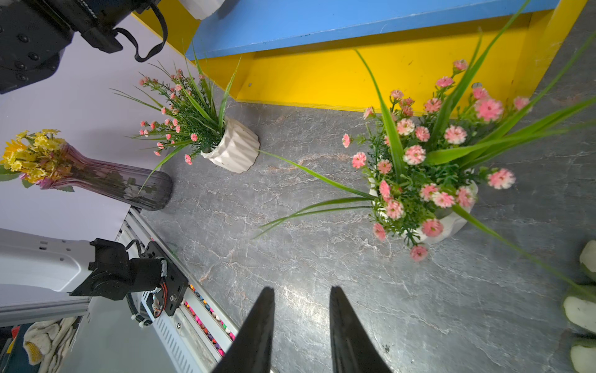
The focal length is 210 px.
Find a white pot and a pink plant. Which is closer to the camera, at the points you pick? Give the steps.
White pot: at (234, 154), depth: about 38.5 cm
Pink plant: at (501, 179), depth: about 11.3 cm
Depths: 11.3 < 38.5
Closer: pink plant
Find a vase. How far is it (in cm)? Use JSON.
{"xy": [115, 180], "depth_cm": 47.0}
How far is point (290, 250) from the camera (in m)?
0.33
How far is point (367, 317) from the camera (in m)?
0.25
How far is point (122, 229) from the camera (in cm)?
64.7
